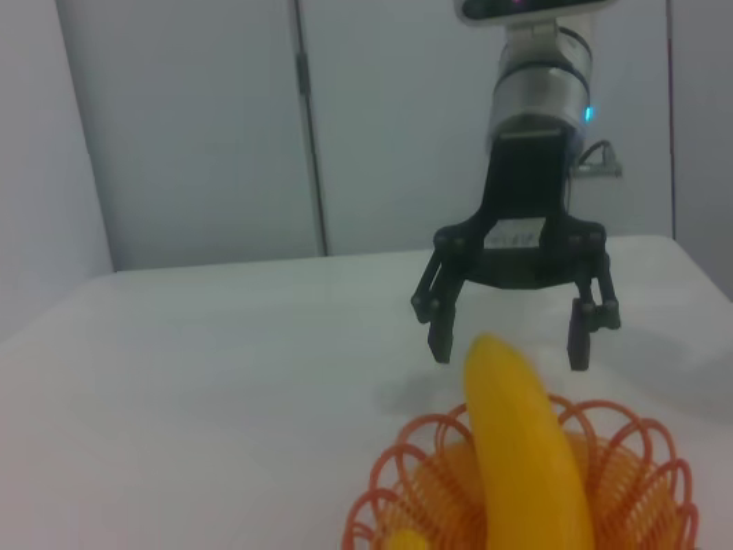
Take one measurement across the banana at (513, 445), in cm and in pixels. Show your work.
True size ≈ 3.8 cm
Edges: (475, 451), (566, 438)
Size in pixels = √((566 − 475)² + (451 − 438)²) = 92 px
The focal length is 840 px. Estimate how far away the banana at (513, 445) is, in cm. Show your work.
Depth = focal length × true size ÷ size in pixels = 840 × 3.8 ÷ 92 = 34.7 cm
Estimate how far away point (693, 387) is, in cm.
49.1
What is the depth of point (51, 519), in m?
0.45
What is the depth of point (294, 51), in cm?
83.8
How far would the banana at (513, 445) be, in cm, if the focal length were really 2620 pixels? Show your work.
Depth = focal length × true size ÷ size in pixels = 2620 × 3.8 ÷ 92 = 108.2 cm
